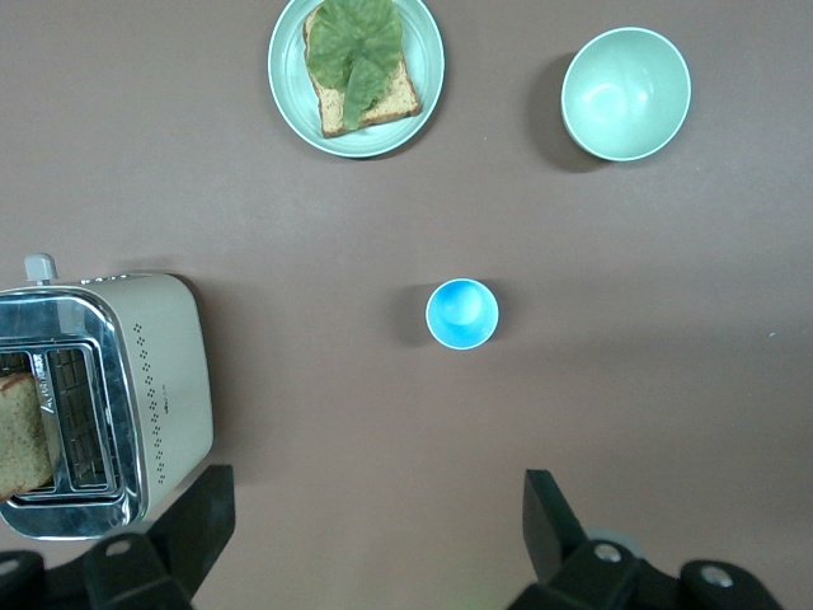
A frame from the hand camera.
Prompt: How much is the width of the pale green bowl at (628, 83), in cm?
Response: 14cm

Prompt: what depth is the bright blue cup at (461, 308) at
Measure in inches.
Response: 24in

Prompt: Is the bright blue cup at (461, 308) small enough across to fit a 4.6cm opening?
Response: no

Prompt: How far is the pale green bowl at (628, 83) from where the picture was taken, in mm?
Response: 553mm

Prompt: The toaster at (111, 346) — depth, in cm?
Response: 45cm

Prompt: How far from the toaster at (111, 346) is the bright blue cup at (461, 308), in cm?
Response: 37cm

